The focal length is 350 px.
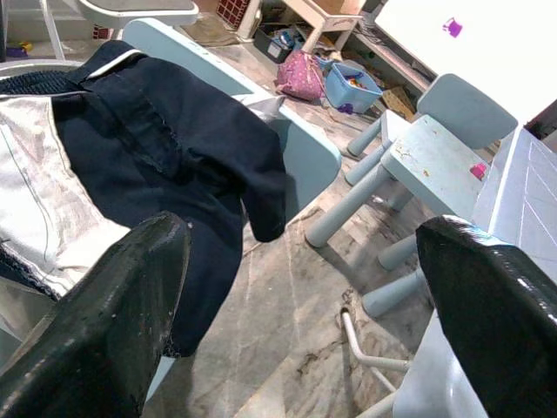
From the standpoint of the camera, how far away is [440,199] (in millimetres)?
925

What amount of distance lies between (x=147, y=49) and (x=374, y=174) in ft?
2.304

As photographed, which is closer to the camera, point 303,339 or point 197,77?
point 197,77

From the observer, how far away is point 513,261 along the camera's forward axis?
0.069 m

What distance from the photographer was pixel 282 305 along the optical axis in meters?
1.017

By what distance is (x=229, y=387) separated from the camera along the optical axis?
0.843 meters

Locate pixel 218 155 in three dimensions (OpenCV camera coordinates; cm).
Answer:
(-6.5, -5.4, 36.7)

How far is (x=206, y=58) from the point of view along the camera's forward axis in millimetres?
472

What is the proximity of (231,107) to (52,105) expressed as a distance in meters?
0.181

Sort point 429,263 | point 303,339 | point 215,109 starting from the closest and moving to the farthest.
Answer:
1. point 429,263
2. point 215,109
3. point 303,339

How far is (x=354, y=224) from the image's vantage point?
137.7cm

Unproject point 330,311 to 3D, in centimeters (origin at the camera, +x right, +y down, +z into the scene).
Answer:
(15.4, 32.1, 107.9)

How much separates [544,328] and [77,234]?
0.353 m

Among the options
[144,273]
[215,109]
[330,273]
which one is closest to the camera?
[144,273]

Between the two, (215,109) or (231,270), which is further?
(215,109)

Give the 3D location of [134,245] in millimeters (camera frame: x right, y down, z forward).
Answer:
(-31, 8, 74)

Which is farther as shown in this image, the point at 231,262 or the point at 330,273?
the point at 330,273

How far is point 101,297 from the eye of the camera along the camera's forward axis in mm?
60

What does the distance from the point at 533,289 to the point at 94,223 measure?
1.162 feet

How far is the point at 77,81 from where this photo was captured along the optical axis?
374mm

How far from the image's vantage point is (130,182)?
36.2cm

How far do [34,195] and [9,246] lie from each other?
47 millimetres
